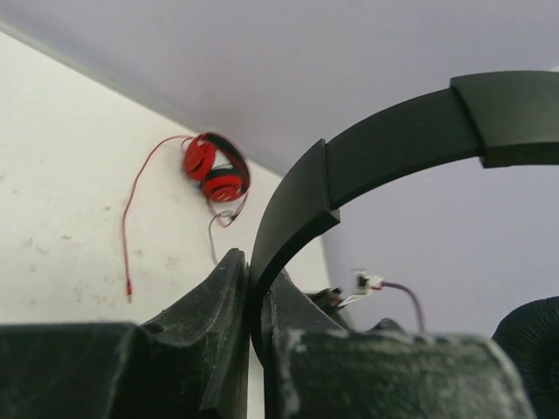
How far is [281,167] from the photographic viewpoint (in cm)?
113.0

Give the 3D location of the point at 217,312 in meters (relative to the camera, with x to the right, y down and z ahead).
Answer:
(-0.014, 0.023, 0.084)

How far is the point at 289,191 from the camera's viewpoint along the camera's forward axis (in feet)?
0.324

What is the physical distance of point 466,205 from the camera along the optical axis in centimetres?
95.5

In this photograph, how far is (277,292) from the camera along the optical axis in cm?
9.6

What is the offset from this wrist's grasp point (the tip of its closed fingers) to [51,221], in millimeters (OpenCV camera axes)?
(-343, -1, 422)

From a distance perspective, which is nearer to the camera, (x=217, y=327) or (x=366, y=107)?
(x=217, y=327)

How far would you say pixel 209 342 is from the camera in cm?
6.2

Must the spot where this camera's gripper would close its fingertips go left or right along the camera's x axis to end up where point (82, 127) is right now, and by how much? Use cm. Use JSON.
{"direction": "left", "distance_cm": 35.4}

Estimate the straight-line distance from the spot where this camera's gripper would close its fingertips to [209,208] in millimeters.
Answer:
710

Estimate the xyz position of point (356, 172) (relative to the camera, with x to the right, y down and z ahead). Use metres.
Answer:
(0.016, -0.008, 0.081)

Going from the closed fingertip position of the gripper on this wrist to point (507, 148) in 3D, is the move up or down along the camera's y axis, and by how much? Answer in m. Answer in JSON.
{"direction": "up", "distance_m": 0.030}

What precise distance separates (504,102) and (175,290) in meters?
0.677

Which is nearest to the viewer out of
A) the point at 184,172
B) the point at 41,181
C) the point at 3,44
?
the point at 41,181

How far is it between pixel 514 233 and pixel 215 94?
29.49 inches

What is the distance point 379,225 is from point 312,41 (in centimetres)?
55.7

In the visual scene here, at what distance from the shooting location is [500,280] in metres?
0.852

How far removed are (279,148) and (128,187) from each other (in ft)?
1.545

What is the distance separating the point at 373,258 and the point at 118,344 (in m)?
1.095

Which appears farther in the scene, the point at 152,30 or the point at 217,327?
the point at 152,30

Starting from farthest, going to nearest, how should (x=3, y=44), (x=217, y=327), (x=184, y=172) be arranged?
1. (x=184, y=172)
2. (x=3, y=44)
3. (x=217, y=327)

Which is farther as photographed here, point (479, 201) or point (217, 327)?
point (479, 201)

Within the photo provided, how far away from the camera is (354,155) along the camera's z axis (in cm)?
8.4

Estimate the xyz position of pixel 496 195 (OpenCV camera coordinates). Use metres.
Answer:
(0.520, -0.032, 0.916)

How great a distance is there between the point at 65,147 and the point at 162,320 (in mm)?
674

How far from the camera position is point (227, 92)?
865 mm

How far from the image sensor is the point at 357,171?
8.1 cm
